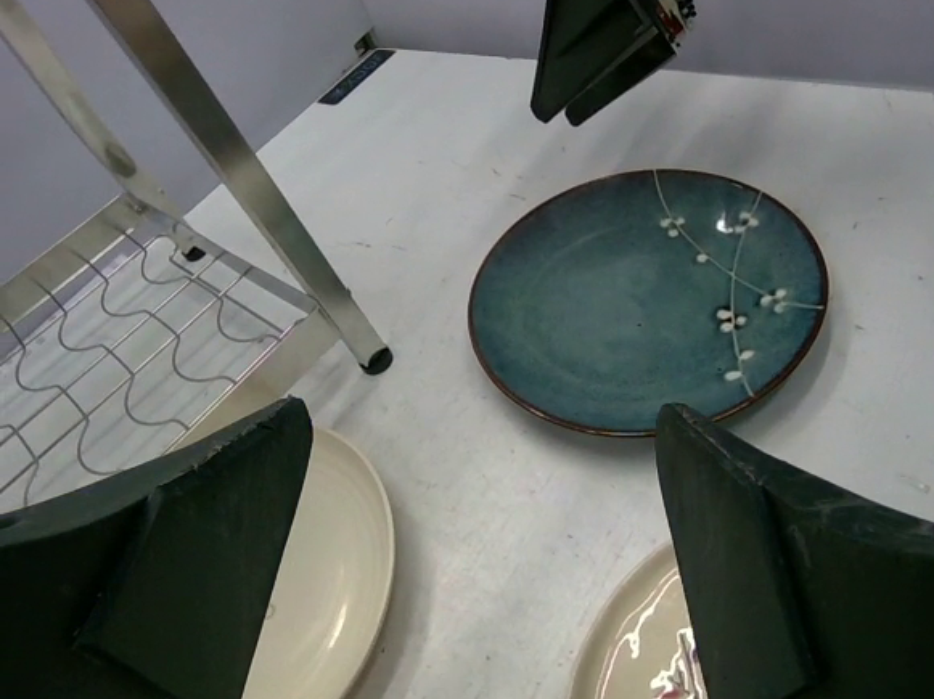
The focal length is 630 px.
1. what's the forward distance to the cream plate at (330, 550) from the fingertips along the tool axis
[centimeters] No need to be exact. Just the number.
5
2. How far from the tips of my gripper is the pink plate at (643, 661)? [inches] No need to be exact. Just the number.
7
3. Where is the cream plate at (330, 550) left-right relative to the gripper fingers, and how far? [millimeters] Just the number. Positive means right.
-92
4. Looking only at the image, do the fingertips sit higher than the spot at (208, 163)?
no
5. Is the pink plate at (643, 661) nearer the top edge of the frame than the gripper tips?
no
